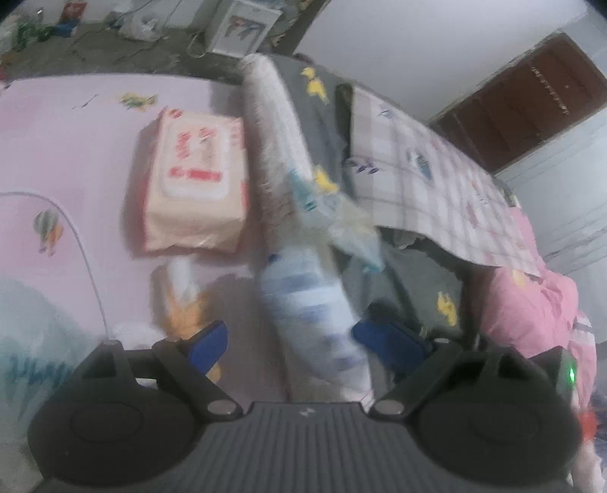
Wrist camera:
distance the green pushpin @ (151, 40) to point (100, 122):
not in view
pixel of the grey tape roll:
grey tape roll not visible
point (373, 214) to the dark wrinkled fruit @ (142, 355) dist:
dark wrinkled fruit not found
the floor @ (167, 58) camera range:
948 mm
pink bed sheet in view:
yes
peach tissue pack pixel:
(193, 178)
